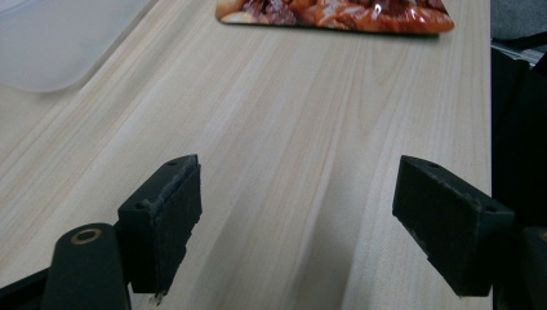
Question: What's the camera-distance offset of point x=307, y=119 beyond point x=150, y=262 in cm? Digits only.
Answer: 9.0

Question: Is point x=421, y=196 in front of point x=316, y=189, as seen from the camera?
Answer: yes

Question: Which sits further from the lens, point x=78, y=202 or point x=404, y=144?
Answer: point x=404, y=144

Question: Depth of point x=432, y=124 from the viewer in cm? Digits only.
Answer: 16.1

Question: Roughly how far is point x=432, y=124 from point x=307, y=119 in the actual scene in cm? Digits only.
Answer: 7.3

